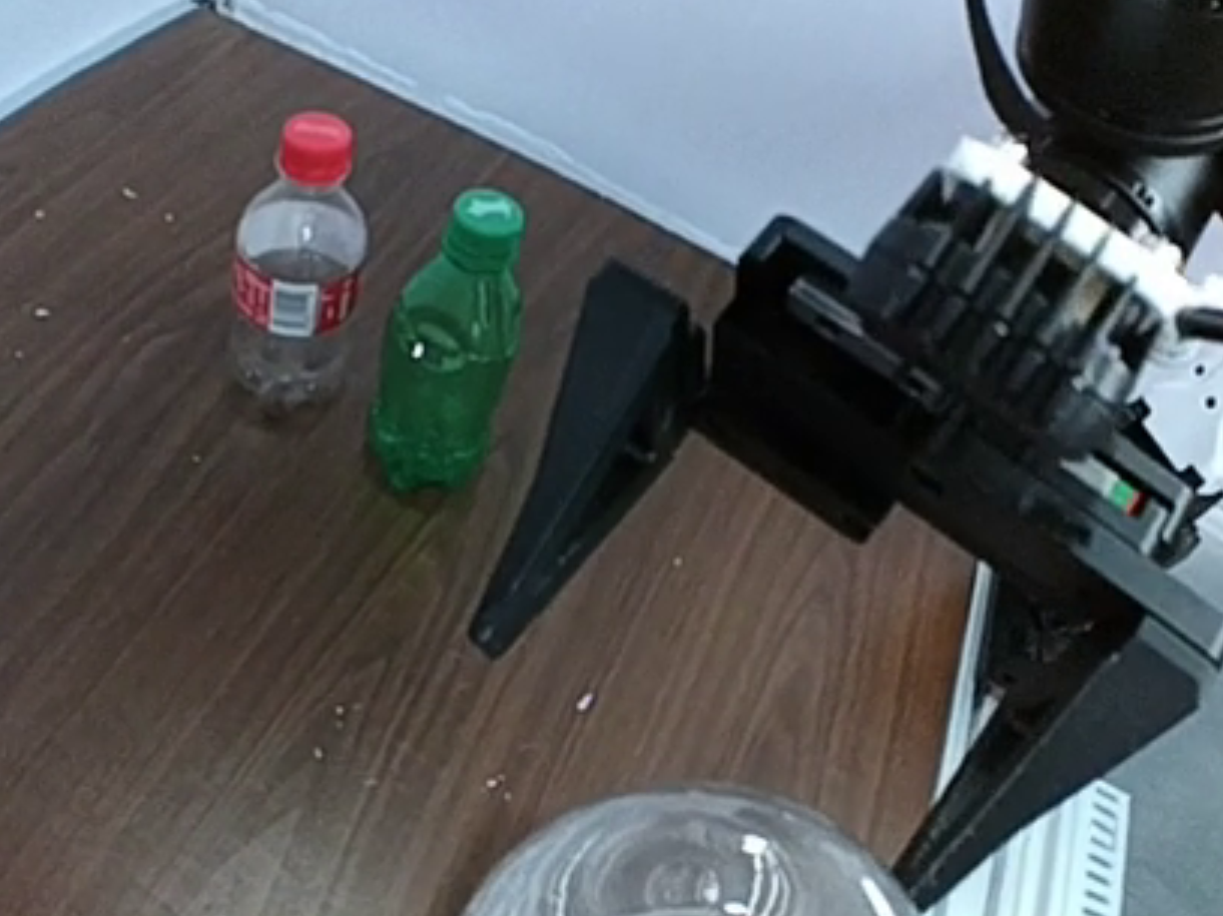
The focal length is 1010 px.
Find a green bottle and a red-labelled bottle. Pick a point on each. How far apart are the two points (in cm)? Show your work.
Green bottle: pixel (440, 373), depth ≈ 42.6 cm
Red-labelled bottle: pixel (295, 283), depth ≈ 41.7 cm
Offset across the image ≈ 7.7 cm
Depth offset = 42.6 − 41.7 = 0.9 cm
Straight-line distance = √(offset across the image² + depth offset²) = √(7.7² + 0.9²) = 7.8 cm
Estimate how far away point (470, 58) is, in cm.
71.8
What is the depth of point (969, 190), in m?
0.11
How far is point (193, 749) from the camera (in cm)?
37.3
